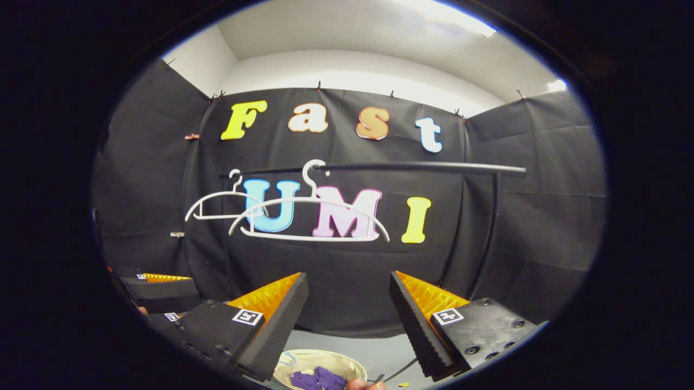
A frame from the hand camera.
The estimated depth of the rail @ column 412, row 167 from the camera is 27.0 centimetres.
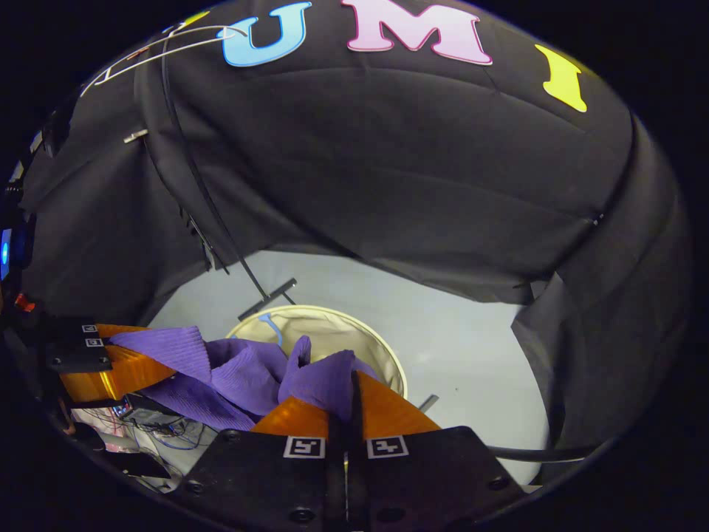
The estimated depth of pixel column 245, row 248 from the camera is 110.9 centimetres.
